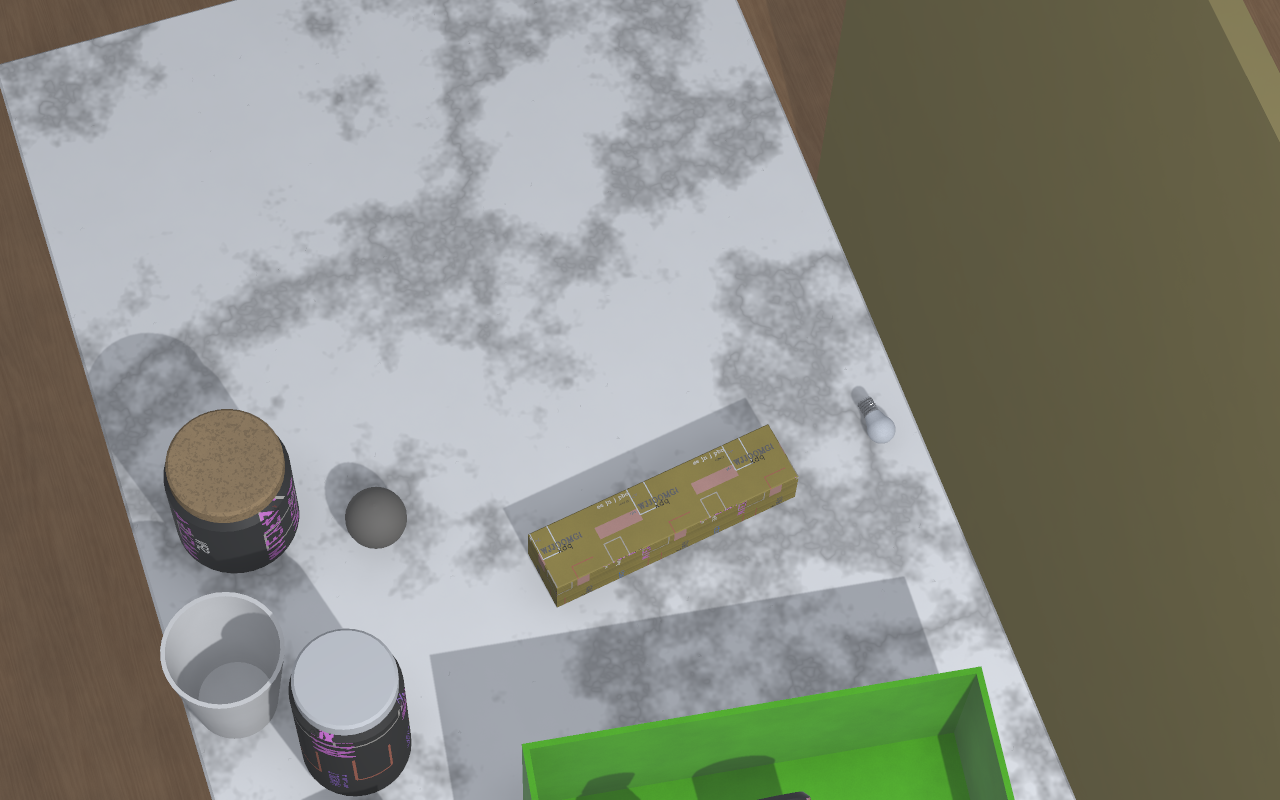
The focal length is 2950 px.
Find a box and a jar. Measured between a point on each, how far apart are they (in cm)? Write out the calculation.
Box: pixel (662, 515), depth ≈ 203.0 cm
Jar: pixel (350, 712), depth ≈ 185.9 cm
Offset in the image plane ≈ 23.0 cm
Depth offset = 203.0 - 185.9 = 17.1 cm
Distance = sqrt(offset in the image plane^2 + depth offset^2) = sqrt(23.0^2 + 17.1^2) = 28.7 cm
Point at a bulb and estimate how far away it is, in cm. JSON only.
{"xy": [876, 422], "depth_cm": 208.4}
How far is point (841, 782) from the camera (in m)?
1.987
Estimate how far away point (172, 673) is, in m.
1.925
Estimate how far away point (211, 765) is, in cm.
198.3
